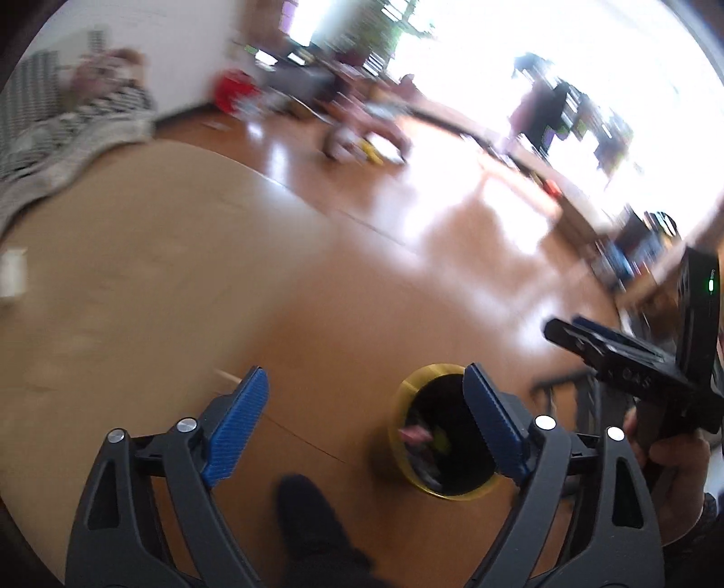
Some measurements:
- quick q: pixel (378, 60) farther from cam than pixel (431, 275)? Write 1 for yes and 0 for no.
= 1
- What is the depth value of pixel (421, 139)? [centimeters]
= 204.8
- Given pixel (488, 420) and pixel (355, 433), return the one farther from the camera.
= pixel (355, 433)
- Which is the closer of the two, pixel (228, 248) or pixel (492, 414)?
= pixel (492, 414)
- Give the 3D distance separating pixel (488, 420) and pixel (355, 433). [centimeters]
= 59.1
